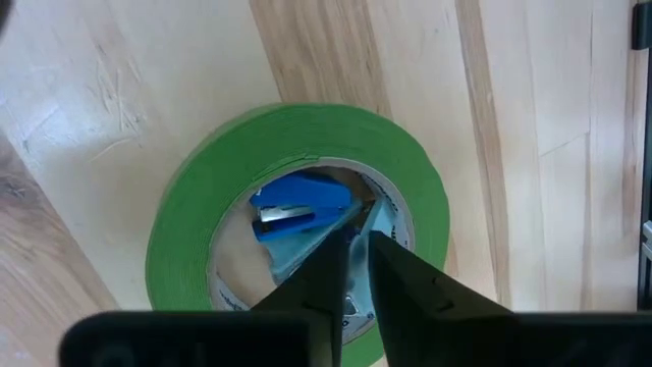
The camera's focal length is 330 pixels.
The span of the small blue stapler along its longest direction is 3 cm.
